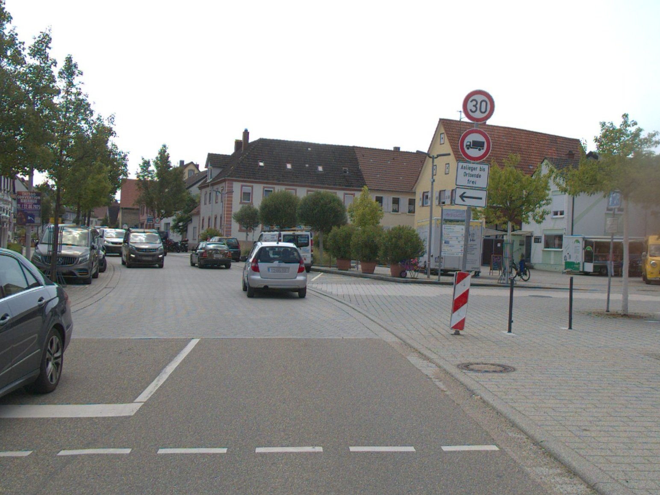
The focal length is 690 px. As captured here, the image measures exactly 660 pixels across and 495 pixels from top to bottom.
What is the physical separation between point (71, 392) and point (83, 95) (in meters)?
17.0

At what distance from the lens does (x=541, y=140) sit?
67749 mm

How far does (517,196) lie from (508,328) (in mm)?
16514

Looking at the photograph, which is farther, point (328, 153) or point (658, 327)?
point (328, 153)

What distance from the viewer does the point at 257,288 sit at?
2000 cm

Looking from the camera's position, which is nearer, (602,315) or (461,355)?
(461,355)

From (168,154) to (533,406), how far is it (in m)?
67.8

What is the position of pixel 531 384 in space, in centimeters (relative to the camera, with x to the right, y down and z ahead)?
(226, 147, 765)

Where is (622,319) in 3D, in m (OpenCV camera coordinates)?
(6.77, 1.59, 15.68)

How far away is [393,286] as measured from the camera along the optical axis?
25.3m

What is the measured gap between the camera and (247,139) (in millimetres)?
76338

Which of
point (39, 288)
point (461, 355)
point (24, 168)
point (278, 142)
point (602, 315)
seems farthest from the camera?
point (278, 142)

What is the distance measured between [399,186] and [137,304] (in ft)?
195

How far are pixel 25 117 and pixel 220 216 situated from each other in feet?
189

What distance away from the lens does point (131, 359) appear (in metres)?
9.09

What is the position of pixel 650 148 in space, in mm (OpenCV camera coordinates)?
(7891, -2311, 16649)

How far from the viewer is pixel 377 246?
3174 cm

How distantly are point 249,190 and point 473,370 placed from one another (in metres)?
62.9

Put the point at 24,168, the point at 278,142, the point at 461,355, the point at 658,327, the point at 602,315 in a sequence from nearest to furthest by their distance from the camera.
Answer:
the point at 461,355, the point at 658,327, the point at 24,168, the point at 602,315, the point at 278,142

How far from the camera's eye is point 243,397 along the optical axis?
706cm

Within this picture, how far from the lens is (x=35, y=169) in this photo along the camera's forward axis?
15.8 meters

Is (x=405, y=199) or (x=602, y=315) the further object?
(x=405, y=199)

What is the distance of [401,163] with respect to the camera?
78.1 meters
